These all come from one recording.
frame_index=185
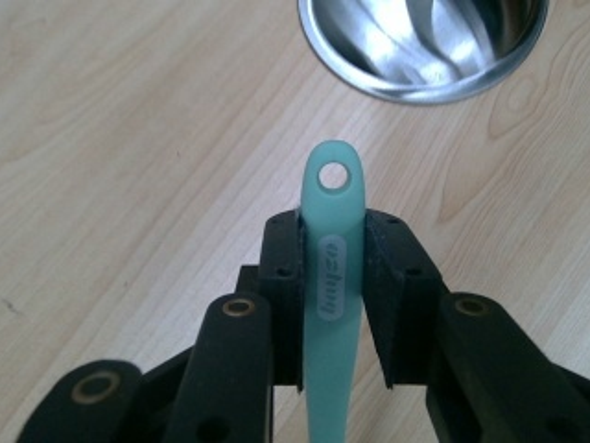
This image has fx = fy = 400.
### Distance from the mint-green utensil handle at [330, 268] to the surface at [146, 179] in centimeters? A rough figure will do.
~17 cm

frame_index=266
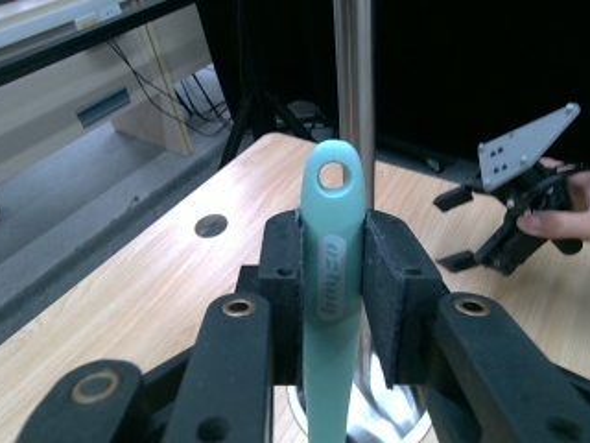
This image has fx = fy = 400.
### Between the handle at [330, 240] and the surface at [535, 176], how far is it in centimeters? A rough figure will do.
~32 cm

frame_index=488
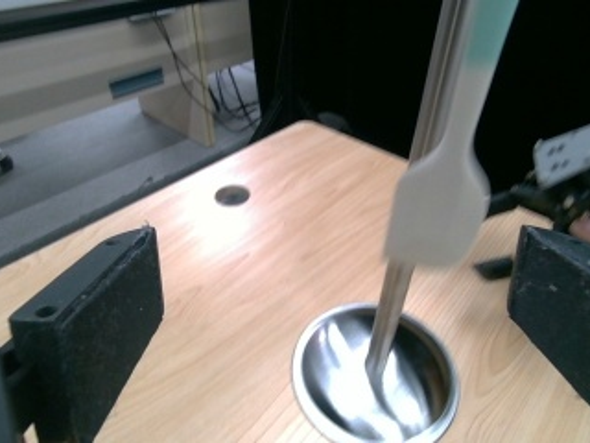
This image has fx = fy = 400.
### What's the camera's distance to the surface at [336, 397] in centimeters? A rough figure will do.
~34 cm

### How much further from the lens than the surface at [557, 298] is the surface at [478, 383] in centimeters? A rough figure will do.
~28 cm

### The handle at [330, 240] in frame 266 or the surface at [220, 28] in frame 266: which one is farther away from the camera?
the surface at [220, 28] in frame 266

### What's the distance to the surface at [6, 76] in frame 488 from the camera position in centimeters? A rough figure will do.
~116 cm

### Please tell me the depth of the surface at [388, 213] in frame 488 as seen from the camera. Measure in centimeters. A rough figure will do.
~54 cm

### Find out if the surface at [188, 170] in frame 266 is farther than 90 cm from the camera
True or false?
true

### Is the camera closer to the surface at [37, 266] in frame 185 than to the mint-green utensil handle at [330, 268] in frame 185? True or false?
false

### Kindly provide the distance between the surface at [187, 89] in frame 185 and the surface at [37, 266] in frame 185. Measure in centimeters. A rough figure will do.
~14 cm

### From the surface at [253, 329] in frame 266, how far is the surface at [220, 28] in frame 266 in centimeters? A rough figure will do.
~153 cm

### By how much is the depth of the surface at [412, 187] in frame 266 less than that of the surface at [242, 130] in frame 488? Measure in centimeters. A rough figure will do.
132 cm

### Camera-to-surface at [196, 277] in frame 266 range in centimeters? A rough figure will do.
~52 cm

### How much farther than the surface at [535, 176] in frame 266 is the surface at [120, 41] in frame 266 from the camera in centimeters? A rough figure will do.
~107 cm

